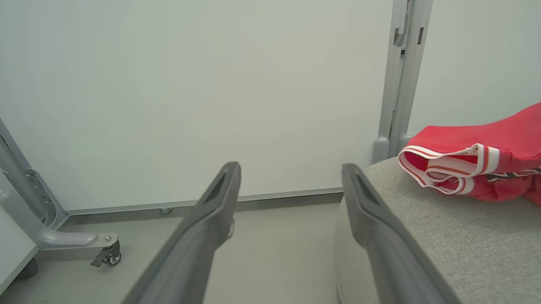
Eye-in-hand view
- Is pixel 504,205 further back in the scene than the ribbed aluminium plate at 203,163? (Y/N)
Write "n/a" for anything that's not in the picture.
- n/a
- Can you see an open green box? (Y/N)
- N
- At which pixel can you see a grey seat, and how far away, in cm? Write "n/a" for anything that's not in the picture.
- 496,259, 22 cm
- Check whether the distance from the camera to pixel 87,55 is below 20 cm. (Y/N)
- N
